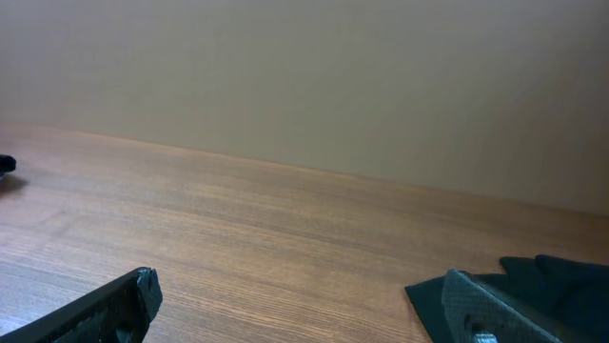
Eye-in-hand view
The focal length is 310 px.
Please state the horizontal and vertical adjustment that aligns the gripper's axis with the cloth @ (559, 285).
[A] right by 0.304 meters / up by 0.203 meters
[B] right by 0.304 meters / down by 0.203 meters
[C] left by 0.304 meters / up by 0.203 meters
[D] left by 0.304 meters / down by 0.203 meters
B
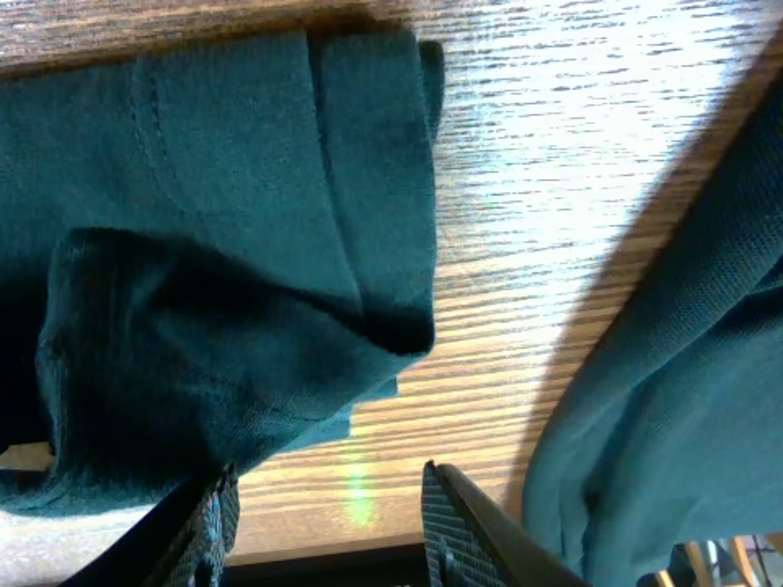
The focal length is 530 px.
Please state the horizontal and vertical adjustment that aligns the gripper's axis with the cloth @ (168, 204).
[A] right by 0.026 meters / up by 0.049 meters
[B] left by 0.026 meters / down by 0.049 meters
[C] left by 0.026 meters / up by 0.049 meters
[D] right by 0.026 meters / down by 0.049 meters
C
